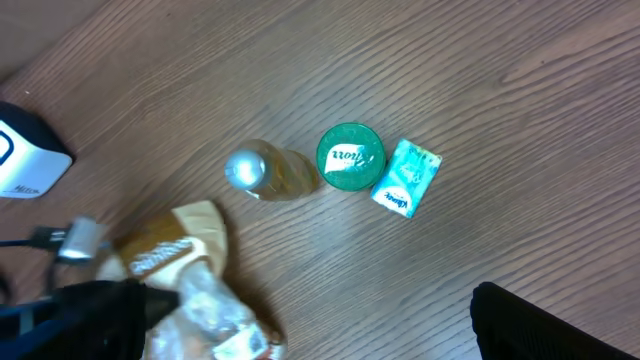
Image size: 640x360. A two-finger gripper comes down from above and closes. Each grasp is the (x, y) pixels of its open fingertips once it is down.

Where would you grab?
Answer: [[261, 206], [268, 129]]

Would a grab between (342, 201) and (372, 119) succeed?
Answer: Yes

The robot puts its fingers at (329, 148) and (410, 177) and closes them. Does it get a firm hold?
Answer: No

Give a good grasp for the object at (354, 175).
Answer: [[335, 120], [368, 198]]

